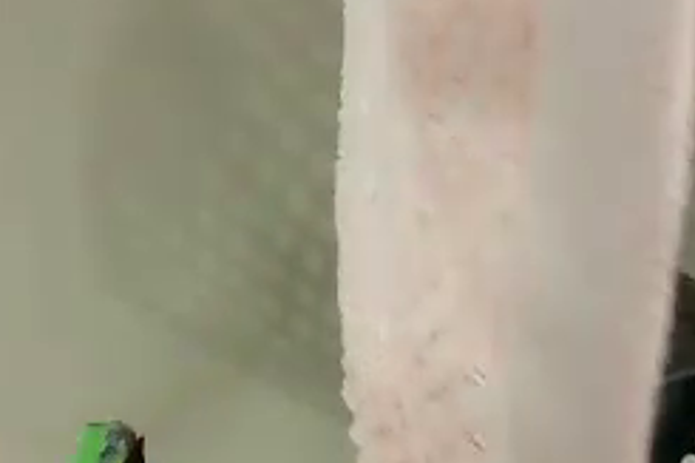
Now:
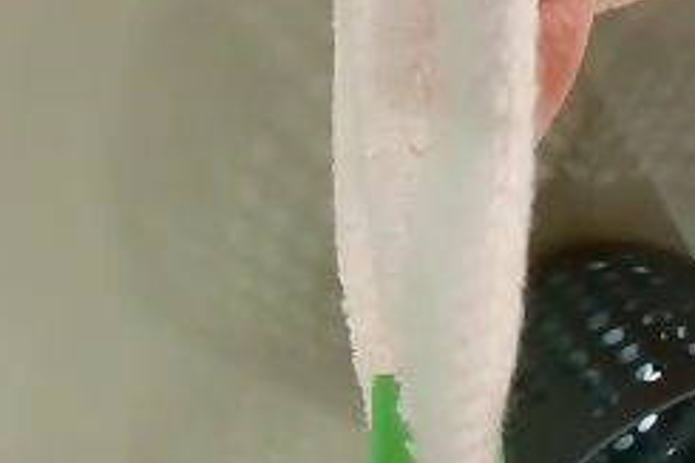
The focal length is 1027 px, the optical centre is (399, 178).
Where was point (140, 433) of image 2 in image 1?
[106, 417]
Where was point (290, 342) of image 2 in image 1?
[256, 330]
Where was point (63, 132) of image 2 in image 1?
[37, 117]
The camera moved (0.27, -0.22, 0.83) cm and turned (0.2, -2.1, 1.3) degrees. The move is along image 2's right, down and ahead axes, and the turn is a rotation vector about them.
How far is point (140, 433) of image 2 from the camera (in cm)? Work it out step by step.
Match in image 1: (106, 417)
Lens distortion: too large to triangulate
Depth by eye ≈ 56.3 cm
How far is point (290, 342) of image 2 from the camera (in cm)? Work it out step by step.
Match in image 1: (256, 330)
Lens distortion: small
Without the rotation = (256, 330) rotated by (-0.2, 2.1, -1.3) degrees = (298, 336)
Parallax in x = 298 - 290 = 8 px, too small to triangulate
Depth by eye ≈ 56.3 cm
